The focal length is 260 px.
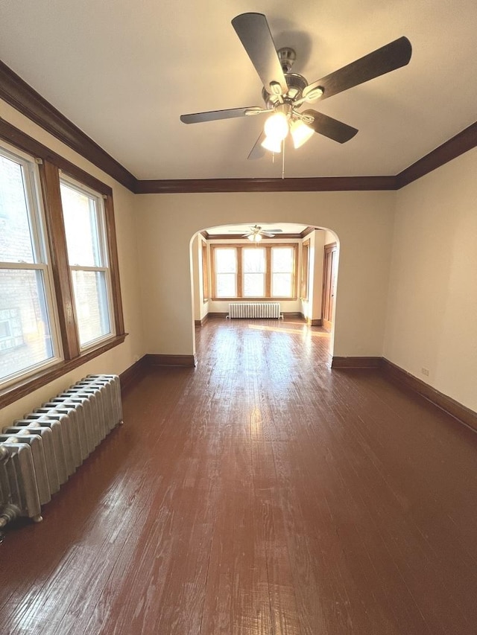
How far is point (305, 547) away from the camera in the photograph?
1.42 metres

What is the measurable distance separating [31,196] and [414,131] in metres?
3.36

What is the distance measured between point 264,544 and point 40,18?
3004mm

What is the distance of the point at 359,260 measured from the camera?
12.5 ft

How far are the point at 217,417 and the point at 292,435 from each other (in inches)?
31.1

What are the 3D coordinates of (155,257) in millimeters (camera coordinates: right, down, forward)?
(-1254, -911, 3912)

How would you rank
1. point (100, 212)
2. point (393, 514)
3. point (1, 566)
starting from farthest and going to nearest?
point (100, 212), point (393, 514), point (1, 566)

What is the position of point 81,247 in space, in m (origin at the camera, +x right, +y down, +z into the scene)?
(-1.64, -0.73, 2.71)

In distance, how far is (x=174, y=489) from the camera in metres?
1.81

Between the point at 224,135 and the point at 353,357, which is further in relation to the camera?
the point at 353,357

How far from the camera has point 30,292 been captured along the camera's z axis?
2.05m

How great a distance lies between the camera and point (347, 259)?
12.6ft

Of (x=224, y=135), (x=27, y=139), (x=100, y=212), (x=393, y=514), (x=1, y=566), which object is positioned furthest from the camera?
(x=100, y=212)

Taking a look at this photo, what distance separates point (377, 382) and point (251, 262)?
558cm

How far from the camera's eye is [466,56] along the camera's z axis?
155cm

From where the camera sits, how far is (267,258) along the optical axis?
8195 mm

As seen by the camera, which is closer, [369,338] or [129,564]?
[129,564]

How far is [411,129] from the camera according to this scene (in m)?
2.36

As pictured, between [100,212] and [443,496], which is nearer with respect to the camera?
[443,496]

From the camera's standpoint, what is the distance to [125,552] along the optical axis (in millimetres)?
1388

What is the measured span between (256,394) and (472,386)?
2166 mm

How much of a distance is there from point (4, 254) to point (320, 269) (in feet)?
20.9

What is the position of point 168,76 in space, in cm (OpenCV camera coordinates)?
(-46, -159, 170)
